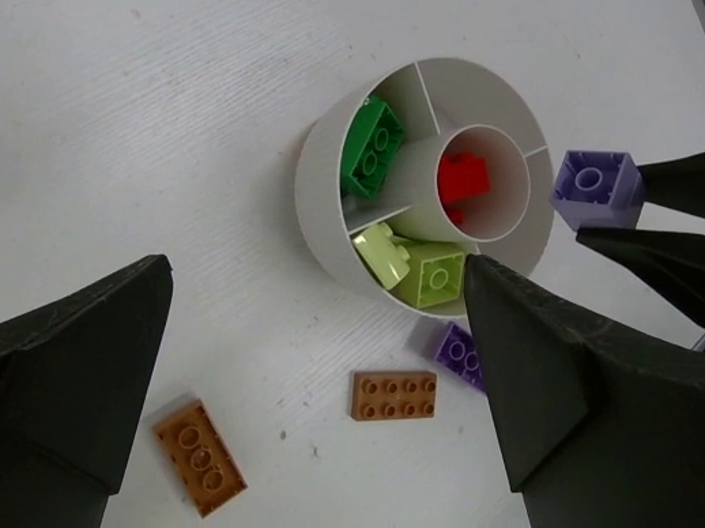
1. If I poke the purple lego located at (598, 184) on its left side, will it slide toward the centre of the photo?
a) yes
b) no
b)
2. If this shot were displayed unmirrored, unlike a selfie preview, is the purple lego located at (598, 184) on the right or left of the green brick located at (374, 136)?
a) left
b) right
b)
